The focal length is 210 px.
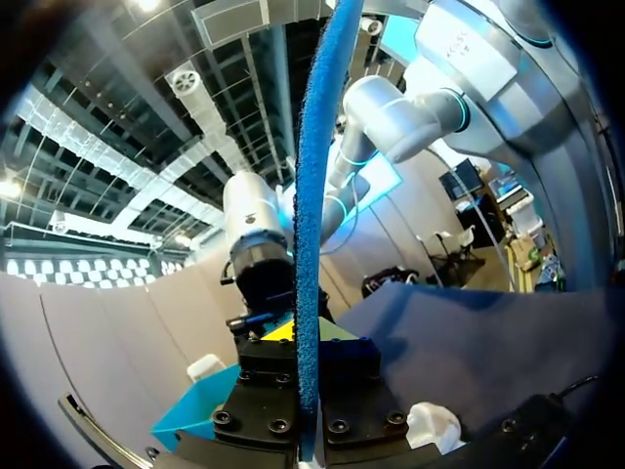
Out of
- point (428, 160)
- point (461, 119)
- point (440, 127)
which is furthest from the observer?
point (428, 160)

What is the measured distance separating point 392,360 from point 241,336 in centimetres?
37.7

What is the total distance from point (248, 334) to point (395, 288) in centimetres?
76.2

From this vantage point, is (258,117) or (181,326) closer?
(181,326)

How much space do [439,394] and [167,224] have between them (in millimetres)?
7566

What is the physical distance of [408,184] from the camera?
2159 millimetres

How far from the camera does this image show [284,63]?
314.5 cm

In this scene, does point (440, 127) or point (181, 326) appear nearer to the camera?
point (440, 127)

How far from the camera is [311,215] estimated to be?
0.055 metres

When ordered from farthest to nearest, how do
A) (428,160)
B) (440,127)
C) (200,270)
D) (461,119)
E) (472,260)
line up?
(200,270) → (428,160) → (472,260) → (461,119) → (440,127)

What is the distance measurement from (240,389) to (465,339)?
0.440 metres

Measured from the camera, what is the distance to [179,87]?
2.275 metres

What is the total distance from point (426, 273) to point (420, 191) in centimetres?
95.7

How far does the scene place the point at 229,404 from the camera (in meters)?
0.049

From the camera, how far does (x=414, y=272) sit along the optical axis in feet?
5.136

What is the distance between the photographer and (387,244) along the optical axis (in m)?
2.138

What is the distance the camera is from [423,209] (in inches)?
83.98

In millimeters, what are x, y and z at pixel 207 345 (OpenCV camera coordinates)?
(-1245, 1276, 2035)

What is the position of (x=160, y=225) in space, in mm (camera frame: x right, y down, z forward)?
(-4997, -478, 5563)

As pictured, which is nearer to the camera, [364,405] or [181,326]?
[364,405]

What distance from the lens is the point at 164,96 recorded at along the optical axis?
2.435m

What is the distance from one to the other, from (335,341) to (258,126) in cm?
617.4

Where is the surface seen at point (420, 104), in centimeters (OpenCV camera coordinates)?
(22.5, -27.8, 31.2)
